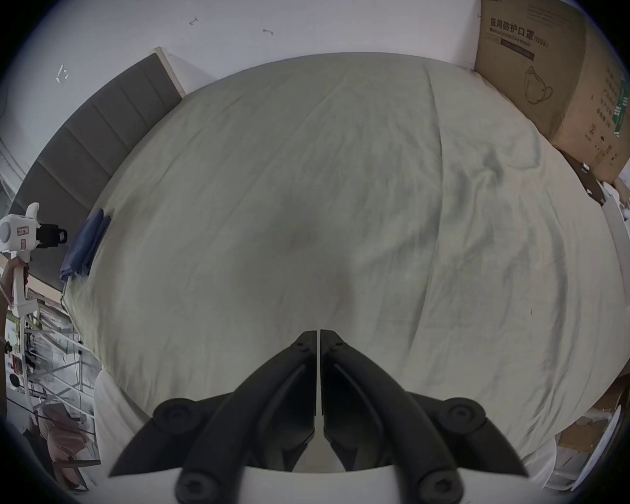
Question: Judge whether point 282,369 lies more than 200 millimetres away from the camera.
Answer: No.

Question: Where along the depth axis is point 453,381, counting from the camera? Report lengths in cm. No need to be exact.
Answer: 12 centimetres.

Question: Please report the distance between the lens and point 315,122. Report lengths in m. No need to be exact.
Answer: 0.29 metres.

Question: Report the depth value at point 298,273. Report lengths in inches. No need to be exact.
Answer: 7 inches.

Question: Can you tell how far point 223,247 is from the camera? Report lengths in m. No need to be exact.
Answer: 0.21 metres.

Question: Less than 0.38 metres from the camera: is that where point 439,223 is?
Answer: Yes.

